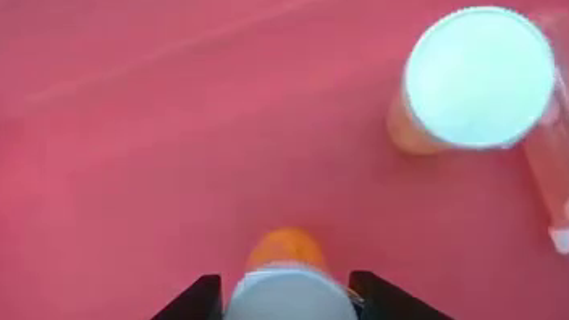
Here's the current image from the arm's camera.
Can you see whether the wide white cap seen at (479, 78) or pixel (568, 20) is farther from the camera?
pixel (568, 20)

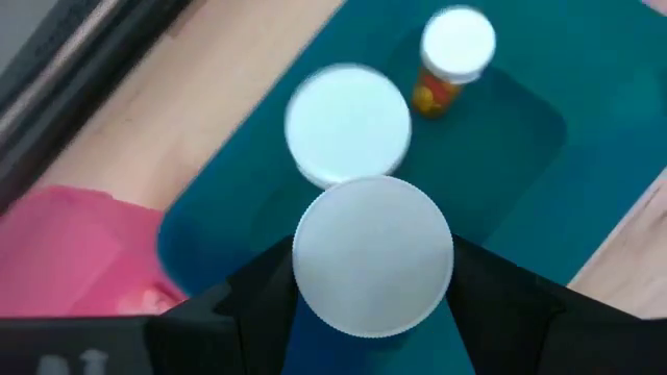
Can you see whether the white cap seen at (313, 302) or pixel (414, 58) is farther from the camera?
pixel (414, 58)

